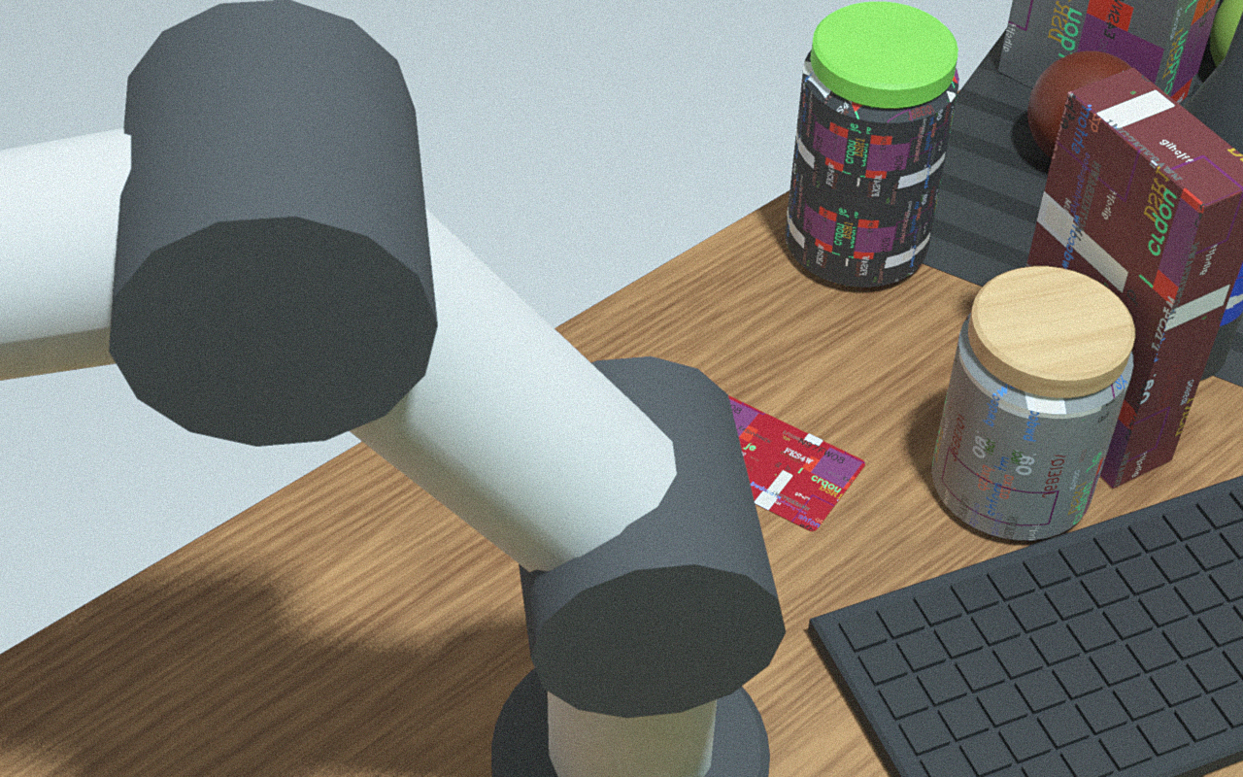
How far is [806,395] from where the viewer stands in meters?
0.947

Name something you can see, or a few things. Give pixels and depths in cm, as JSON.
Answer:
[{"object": "jar", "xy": [871, 143], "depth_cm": 92.3}]

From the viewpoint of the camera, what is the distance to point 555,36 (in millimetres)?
2490

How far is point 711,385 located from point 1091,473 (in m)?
0.263

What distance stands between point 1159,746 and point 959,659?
91 mm

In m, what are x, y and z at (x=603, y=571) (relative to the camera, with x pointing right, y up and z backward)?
(-0.006, -0.060, -0.604)

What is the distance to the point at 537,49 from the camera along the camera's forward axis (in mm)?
2470

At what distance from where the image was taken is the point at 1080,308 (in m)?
0.830

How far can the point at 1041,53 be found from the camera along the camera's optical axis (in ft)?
3.623

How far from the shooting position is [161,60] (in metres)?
0.528

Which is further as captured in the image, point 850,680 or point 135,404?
point 135,404

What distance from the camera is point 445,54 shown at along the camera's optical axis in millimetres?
2457

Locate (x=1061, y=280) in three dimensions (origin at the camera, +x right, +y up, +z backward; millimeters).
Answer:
(200, 49, -843)

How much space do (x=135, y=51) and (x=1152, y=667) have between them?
193.7 cm

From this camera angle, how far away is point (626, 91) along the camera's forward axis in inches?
94.89

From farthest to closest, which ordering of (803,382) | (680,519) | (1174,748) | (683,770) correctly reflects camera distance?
(803,382), (1174,748), (683,770), (680,519)

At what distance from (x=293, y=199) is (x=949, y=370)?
54.9 cm

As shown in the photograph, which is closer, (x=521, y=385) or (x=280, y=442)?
(x=280, y=442)
